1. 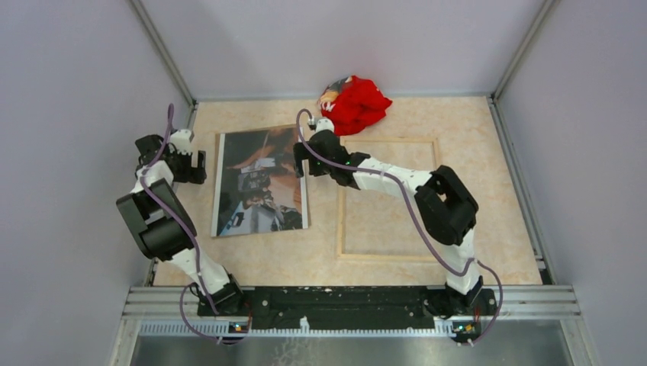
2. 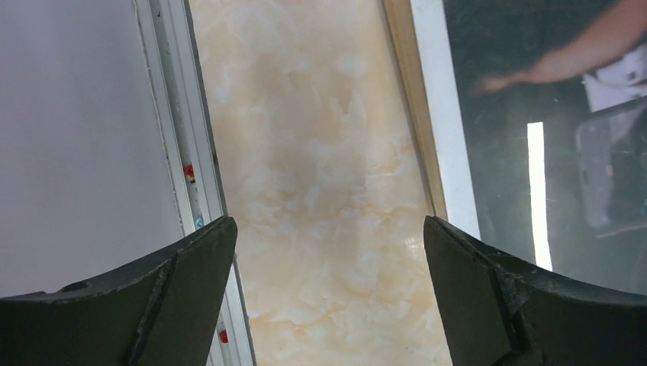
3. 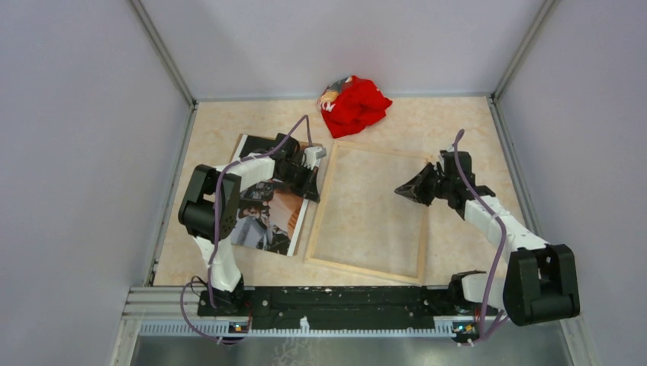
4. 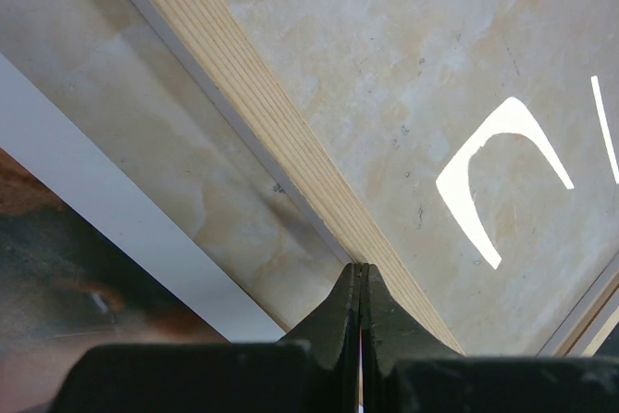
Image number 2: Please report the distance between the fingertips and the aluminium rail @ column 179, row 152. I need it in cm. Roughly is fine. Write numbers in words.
sixteen centimetres

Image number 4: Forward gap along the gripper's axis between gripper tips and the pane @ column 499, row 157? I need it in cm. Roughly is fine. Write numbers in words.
seven centimetres

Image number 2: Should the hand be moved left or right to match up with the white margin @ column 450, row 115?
right

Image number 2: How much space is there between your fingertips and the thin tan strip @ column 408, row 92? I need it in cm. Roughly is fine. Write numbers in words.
nine centimetres

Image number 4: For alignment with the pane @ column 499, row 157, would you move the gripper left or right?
right

